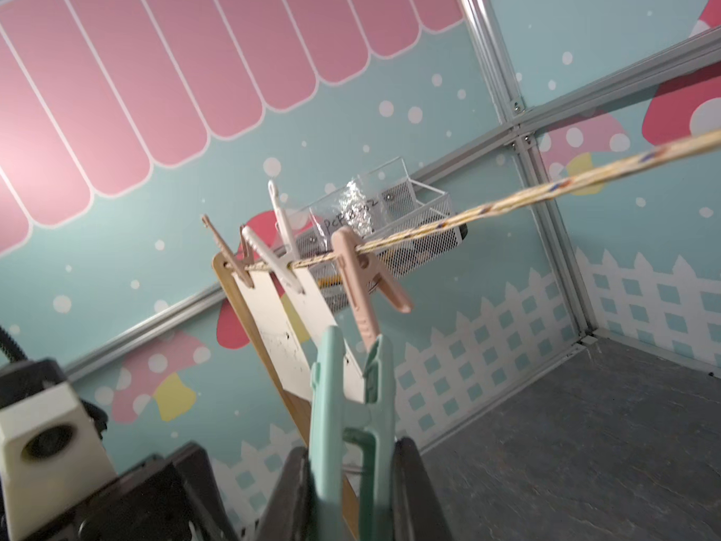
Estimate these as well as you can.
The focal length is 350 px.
camera distance the point at (316, 208) minus the point at (315, 448)	504 mm
camera range to the point at (255, 345)	412 mm
distance camera to the point at (20, 173)	528 mm
depth of the point at (653, 59)	434 mm
the point at (172, 503) or the point at (467, 16) farther away	the point at (467, 16)
d(the point at (20, 173), the point at (316, 208))	466 mm
